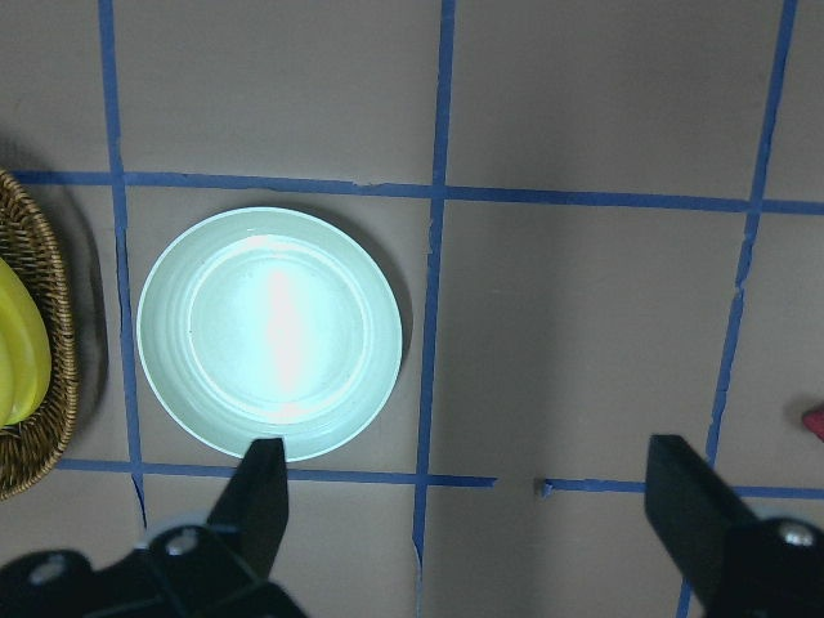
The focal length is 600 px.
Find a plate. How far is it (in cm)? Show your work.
Location: (271, 318)
Edges: (136, 323), (401, 342)
Apparent span = √((401 − 136)² + (342 − 323)²) = 266 px
True span ≈ 19.8 cm
Distance = focal length × true span / apparent span = 600 × 19.8 / 266 = 44.7 cm
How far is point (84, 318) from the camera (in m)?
0.470
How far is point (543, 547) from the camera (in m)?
0.520
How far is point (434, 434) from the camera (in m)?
0.494
